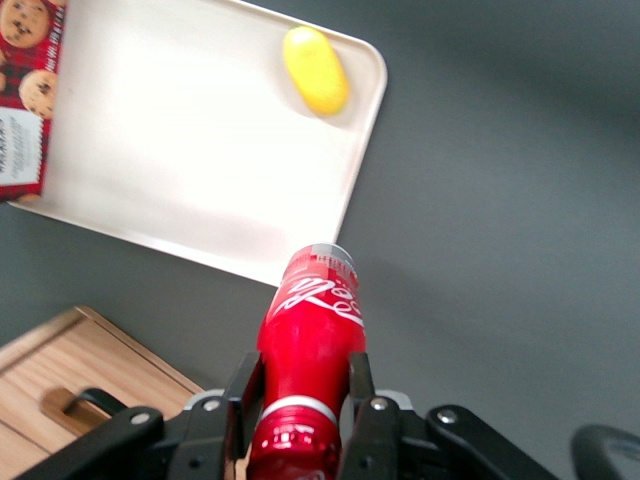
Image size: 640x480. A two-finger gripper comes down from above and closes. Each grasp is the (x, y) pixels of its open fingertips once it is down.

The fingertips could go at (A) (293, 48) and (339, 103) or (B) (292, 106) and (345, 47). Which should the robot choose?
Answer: B

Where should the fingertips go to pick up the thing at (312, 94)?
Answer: [[286, 92], [348, 58]]

